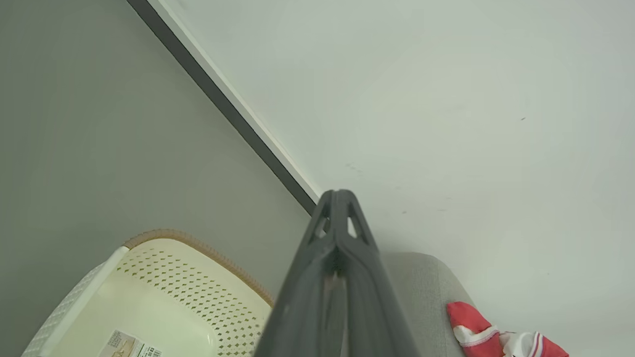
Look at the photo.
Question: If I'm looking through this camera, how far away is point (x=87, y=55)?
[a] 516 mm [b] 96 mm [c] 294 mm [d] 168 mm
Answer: [a] 516 mm

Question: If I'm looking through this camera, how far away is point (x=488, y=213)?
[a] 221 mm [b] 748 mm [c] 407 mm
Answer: [b] 748 mm

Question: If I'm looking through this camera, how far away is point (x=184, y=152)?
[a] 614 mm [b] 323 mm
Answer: [a] 614 mm

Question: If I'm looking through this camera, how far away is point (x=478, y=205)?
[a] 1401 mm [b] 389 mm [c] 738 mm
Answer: [c] 738 mm

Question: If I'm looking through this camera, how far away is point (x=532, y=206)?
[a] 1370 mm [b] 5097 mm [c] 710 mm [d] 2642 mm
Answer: [c] 710 mm

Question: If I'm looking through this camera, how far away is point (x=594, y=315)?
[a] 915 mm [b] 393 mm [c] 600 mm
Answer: [a] 915 mm

